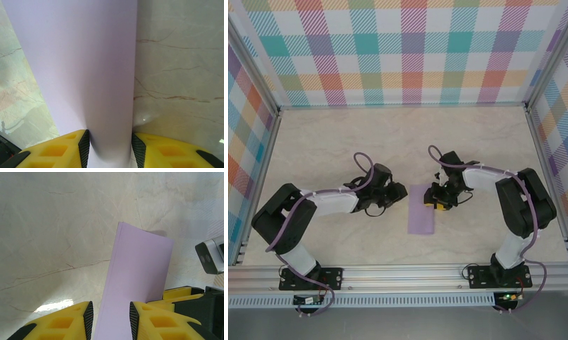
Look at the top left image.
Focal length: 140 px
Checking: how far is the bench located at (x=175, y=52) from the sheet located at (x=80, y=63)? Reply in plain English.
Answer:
I get 5cm.
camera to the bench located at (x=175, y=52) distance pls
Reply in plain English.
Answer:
About 5cm from the camera.
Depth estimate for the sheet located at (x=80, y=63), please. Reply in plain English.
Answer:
Approximately 8cm.
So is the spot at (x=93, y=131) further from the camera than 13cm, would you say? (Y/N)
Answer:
N
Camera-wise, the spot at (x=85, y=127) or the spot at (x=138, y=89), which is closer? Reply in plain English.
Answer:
Closer: the spot at (x=138, y=89)
